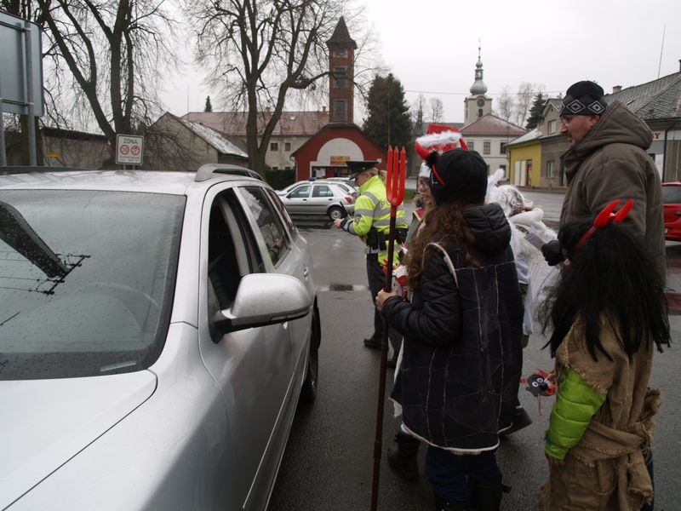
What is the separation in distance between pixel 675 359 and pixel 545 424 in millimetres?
2167

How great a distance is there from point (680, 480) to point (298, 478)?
2.18 m

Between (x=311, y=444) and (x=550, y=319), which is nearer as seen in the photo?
(x=550, y=319)

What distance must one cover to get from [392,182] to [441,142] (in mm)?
743

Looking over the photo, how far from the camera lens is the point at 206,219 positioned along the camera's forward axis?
2129mm

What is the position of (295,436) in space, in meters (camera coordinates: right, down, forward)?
(-0.30, 1.21, 3.50)

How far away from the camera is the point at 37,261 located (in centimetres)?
191

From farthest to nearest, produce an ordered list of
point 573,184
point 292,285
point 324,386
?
point 324,386 → point 573,184 → point 292,285

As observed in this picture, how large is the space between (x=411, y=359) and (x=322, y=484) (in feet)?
3.92

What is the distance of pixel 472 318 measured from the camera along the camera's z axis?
203 cm

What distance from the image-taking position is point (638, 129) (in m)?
2.58

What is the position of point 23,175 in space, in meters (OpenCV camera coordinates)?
(-1.57, -0.39, 2.59)

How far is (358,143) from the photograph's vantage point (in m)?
45.8

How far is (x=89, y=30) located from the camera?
18203mm

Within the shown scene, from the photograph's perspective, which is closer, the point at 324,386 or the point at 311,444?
the point at 311,444

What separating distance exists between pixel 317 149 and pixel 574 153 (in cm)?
4432

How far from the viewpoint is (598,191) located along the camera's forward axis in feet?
8.23

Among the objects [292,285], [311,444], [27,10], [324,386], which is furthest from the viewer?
[27,10]

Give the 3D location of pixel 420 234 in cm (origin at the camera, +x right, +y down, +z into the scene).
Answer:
(33, -9, 220)

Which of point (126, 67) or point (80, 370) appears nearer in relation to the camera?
point (80, 370)

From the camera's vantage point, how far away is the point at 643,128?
2.60m

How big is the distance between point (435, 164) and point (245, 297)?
975mm

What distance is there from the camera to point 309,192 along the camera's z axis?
2097 cm
